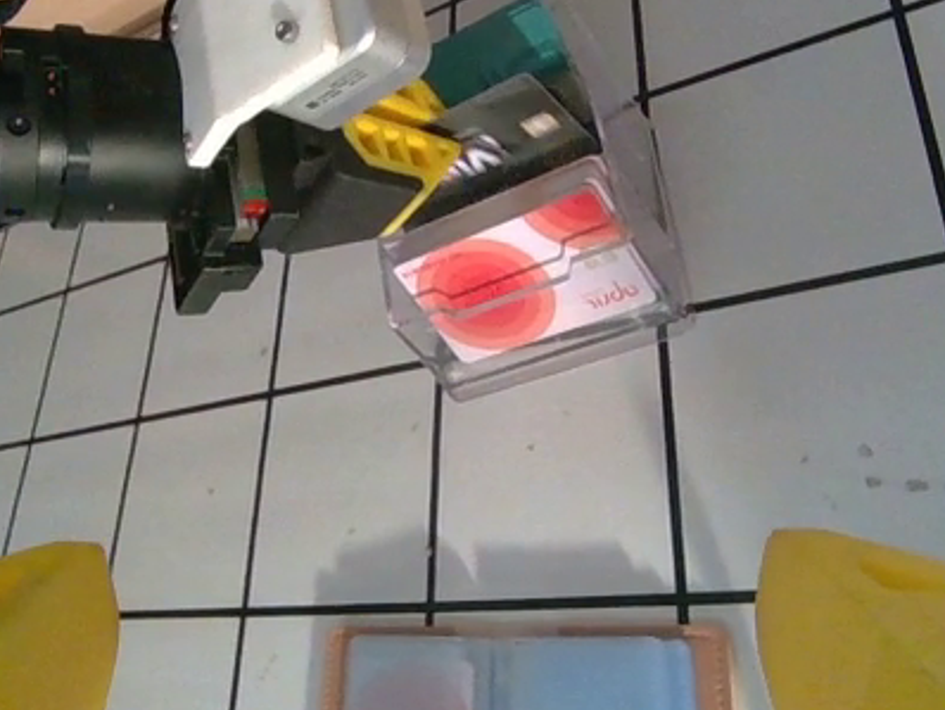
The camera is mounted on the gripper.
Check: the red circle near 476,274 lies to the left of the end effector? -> Nope
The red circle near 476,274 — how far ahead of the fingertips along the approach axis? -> 24.3 cm forward.
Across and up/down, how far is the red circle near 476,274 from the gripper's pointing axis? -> 2.2 cm right and 9.6 cm down.
